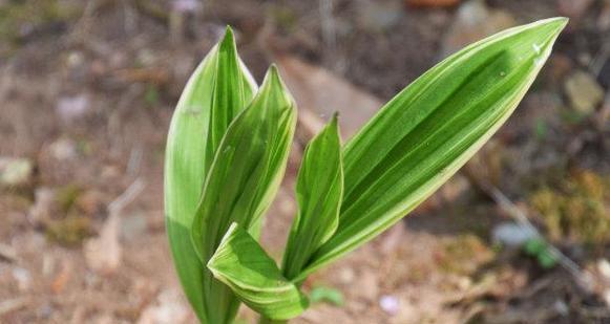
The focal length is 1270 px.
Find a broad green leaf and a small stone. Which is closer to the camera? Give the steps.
Broad green leaf: pixel (195, 157), depth ≈ 52.0 cm
Small stone: pixel (584, 91), depth ≈ 72.9 cm
Depths: 52.0 < 72.9
Closer: broad green leaf
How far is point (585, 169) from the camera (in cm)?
68.8
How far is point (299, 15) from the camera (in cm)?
77.9
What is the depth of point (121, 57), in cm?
74.4
